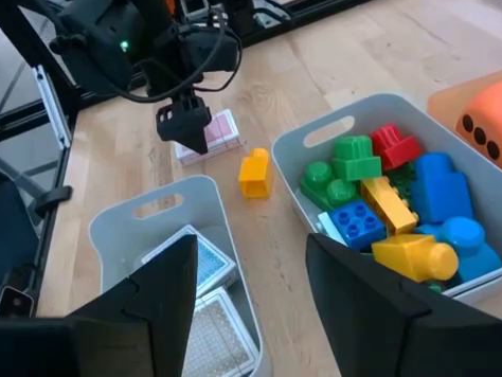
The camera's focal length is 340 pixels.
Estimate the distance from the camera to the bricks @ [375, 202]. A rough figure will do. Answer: 13 in
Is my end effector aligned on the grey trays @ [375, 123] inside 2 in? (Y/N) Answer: N
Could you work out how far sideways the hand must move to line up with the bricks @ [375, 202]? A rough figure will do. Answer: 5 in to the right
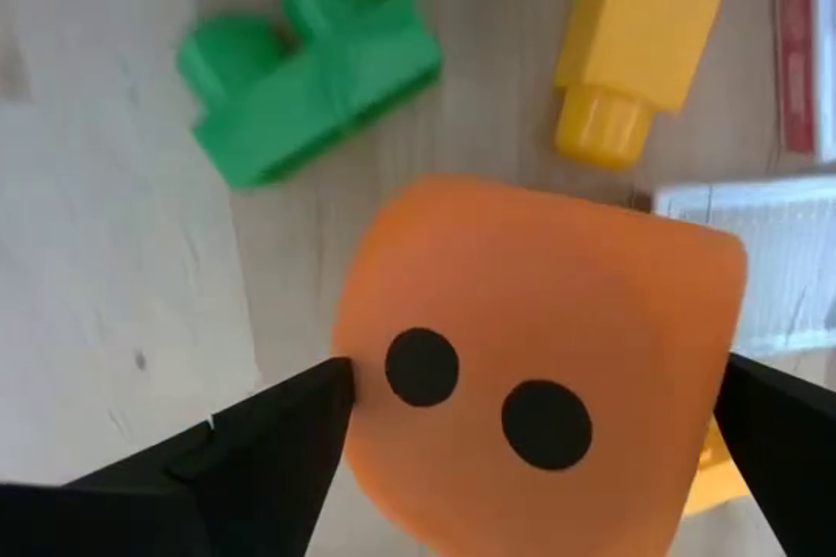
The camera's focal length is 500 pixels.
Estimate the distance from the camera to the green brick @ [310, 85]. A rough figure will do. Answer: 5 in
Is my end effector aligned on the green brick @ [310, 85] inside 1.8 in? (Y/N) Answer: N
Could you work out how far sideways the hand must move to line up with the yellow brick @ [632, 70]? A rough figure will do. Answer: 1 in to the right
